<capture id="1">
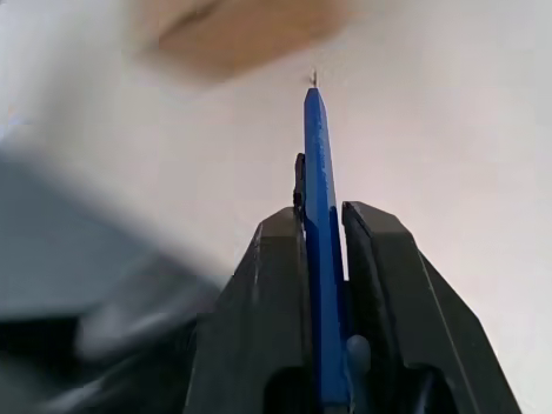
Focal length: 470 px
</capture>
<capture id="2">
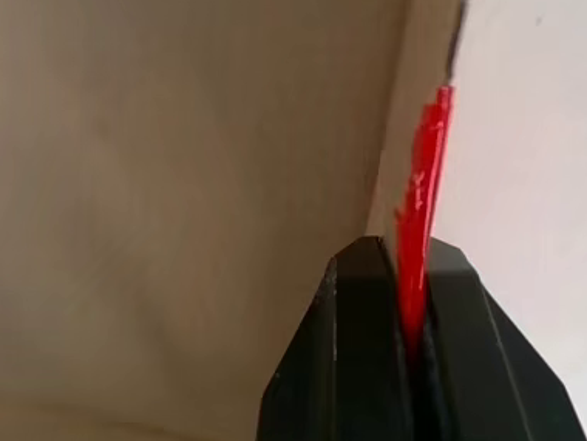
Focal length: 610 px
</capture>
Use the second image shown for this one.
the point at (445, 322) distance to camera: 6.5 centimeters
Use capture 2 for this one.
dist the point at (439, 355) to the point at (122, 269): 11.3 centimeters
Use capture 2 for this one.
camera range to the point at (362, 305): 6.8 centimeters
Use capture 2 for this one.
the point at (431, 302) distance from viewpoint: 6.8 centimeters
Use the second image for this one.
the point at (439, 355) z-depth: 6.2 centimeters
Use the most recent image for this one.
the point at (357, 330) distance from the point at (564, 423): 2.3 centimeters
